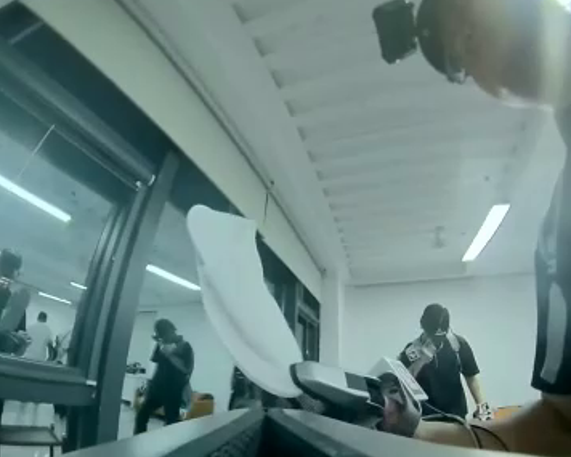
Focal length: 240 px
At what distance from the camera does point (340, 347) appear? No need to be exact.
~273 centimetres
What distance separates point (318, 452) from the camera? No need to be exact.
~6 centimetres
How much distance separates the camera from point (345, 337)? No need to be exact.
~306 centimetres
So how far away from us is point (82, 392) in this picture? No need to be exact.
~44 centimetres
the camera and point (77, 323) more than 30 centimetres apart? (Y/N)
Y
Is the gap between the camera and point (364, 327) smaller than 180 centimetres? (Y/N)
N
